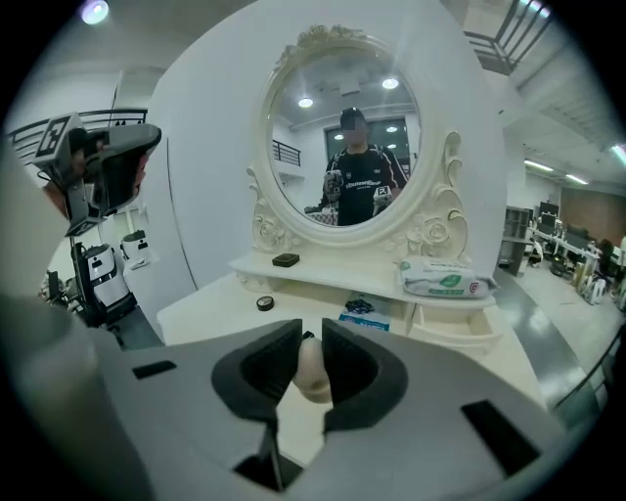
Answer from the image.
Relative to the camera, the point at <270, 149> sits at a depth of 44.4 cm.
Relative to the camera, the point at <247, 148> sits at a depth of 45.0 cm.
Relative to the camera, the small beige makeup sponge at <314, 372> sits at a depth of 8.7 cm.
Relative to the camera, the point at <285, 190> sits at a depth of 47.5 cm.
